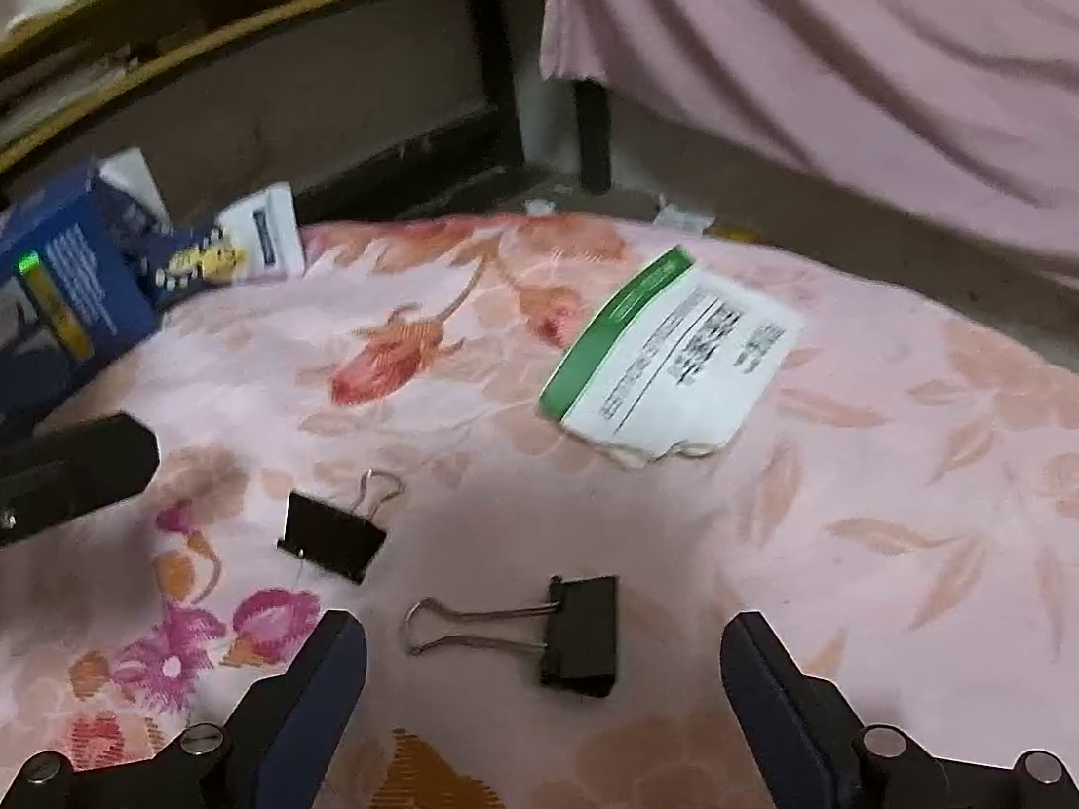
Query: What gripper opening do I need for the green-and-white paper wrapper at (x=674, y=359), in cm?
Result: That'd be about 5.0 cm.
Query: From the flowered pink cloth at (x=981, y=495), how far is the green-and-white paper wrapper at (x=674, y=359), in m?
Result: I get 0.096 m.
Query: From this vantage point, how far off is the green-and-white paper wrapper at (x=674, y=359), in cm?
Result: The green-and-white paper wrapper at (x=674, y=359) sits about 15.7 cm away.
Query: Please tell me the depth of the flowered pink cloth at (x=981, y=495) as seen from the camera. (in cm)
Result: The camera is 13.1 cm from the flowered pink cloth at (x=981, y=495).
